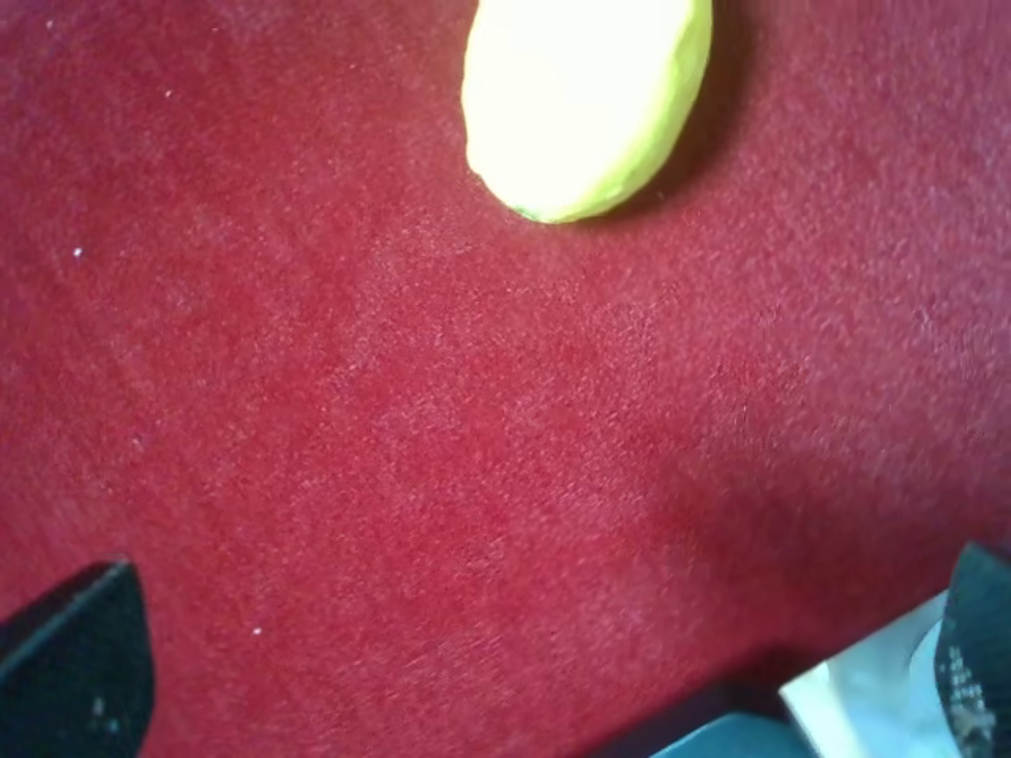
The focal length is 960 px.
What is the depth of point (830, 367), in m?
0.276
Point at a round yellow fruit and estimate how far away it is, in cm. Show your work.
Pixel: (580, 87)
Edge pixels: (463, 111), (689, 111)
Size in the image = 689 − 463 = 226 px
Real size ≈ 5.6 cm
Distance from the camera = focal length × real size / size in the image = 960 × 5.6 / 226 = 23.8 cm
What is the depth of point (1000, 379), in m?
0.270
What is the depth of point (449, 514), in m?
0.291
